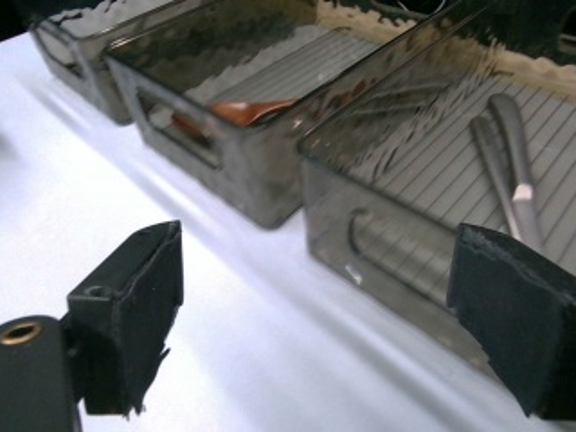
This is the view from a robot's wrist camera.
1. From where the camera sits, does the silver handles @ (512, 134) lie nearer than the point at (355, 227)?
No
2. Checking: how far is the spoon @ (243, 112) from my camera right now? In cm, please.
29.7 centimetres
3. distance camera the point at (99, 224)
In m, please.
0.254 metres
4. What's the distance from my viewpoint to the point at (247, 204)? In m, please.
0.233 metres
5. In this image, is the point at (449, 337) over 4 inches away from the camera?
Yes
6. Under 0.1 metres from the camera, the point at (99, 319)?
Yes
